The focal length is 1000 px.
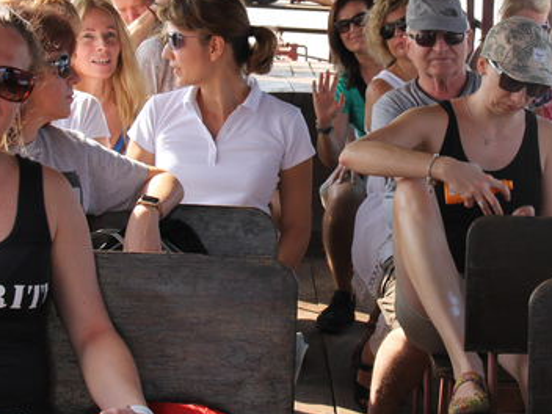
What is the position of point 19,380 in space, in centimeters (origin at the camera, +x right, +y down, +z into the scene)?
(-53, 36, 213)

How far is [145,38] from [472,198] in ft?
9.46

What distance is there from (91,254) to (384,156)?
109cm

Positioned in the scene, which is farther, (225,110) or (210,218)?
(225,110)

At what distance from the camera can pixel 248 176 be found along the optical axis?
3441 mm

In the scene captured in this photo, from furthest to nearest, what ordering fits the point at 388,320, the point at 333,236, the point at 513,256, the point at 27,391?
the point at 333,236 → the point at 388,320 → the point at 513,256 → the point at 27,391

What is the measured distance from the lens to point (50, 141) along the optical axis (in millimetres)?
2712

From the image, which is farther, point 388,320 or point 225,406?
point 388,320

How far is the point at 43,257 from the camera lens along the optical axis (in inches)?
85.4

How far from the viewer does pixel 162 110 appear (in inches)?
140

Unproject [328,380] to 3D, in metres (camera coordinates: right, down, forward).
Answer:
(0.21, 0.69, 4.07)

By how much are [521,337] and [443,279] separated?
0.30 meters

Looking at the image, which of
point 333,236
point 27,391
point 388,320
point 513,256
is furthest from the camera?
point 333,236

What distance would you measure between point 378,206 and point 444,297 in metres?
1.07

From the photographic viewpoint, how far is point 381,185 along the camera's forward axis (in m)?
3.88

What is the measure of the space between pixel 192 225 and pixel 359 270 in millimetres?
1260

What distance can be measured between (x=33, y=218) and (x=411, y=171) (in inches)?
46.9

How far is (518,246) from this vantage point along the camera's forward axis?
264cm

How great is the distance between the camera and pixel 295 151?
3506mm

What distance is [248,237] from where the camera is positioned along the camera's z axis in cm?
277

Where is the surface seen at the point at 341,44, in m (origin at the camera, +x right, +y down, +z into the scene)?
(0.31, -0.78, 4.77)

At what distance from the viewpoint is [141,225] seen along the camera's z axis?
254 cm

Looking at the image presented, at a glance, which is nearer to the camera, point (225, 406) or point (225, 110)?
point (225, 406)
